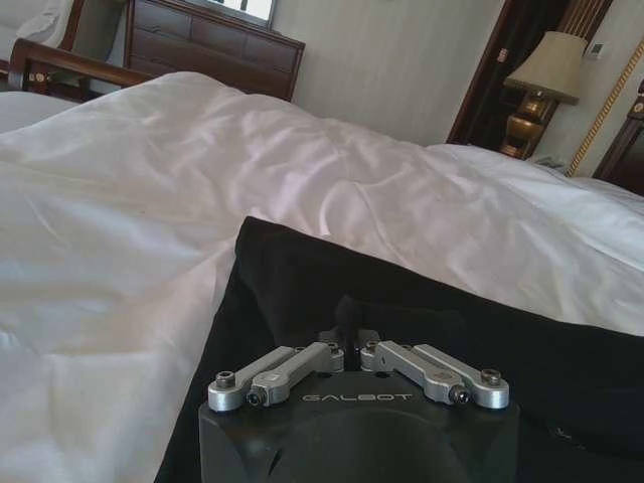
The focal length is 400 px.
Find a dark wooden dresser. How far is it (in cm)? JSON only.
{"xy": [173, 35], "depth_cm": 260.1}
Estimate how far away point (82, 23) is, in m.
2.30
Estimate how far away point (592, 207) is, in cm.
103.5
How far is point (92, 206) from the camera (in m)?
0.34
